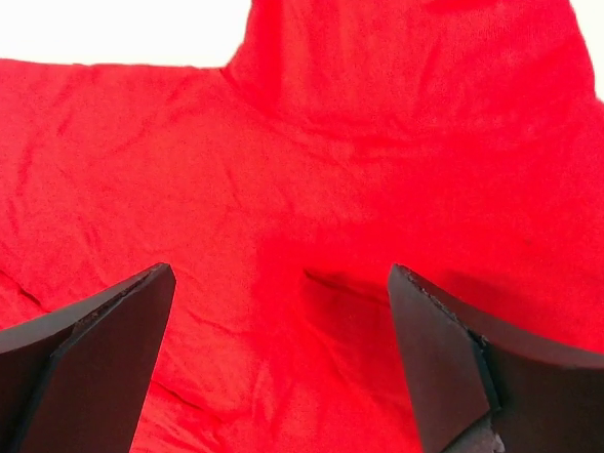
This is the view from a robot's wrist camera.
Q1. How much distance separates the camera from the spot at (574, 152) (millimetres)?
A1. 172 mm.

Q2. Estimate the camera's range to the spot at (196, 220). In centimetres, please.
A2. 26.9 cm.

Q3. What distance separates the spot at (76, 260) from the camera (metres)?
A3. 0.329 m.

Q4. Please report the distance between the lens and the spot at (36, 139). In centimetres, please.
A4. 33.2 cm.

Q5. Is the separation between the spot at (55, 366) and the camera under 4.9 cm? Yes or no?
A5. No.

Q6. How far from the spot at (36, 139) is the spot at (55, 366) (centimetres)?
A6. 32.7 cm.

